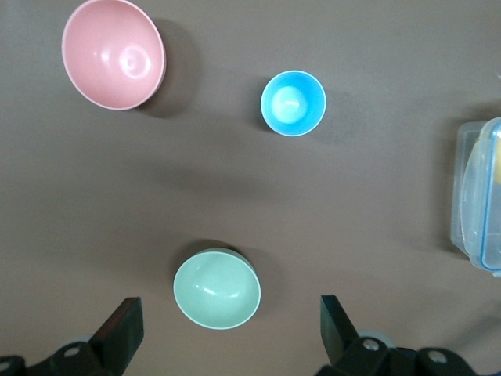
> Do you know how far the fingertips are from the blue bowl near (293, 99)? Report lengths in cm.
Approx. 33.3 centimetres
